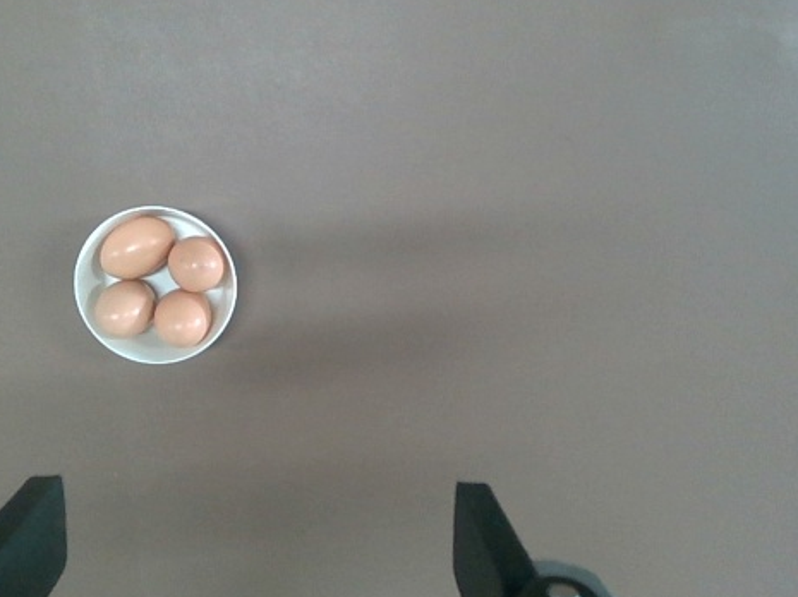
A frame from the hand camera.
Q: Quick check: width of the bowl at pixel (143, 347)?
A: About 120 mm.
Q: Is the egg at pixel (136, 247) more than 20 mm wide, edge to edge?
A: Yes.
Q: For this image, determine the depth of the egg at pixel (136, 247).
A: About 491 mm.
